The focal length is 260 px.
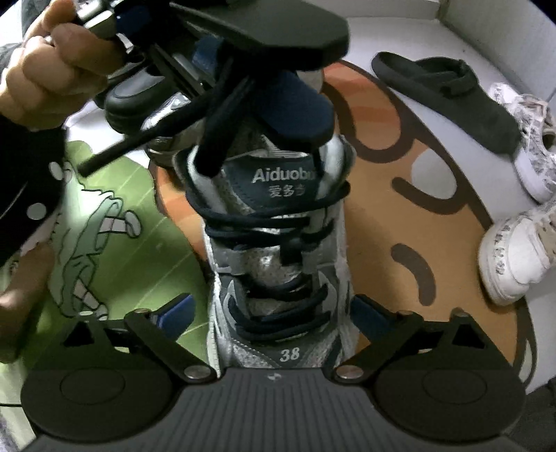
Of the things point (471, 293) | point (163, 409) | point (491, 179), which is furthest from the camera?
point (491, 179)

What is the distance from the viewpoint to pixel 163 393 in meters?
0.046

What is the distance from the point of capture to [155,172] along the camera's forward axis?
0.318m

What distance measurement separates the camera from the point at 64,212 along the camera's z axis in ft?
1.024

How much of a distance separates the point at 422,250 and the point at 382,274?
0.058 m

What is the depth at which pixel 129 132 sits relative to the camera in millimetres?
319

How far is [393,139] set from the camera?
1.029 ft

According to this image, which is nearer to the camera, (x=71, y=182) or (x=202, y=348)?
(x=202, y=348)

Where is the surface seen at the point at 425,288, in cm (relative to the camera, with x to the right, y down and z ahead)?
(16.6, 5.7, 24.6)

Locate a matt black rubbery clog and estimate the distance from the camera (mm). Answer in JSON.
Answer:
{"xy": [448, 94], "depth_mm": 281}

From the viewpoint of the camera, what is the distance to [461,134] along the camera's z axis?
0.317 metres

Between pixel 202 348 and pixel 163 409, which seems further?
pixel 202 348

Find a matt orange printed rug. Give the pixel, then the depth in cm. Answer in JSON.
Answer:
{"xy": [417, 223], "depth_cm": 27.1}

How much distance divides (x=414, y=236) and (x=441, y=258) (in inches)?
1.73

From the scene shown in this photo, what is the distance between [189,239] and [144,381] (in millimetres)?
244

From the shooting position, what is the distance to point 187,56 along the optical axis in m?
0.086

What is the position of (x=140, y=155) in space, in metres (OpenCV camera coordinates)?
(-0.199, -0.121, 0.333)

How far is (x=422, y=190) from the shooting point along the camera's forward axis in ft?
0.937

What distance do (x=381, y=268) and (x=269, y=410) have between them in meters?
0.242
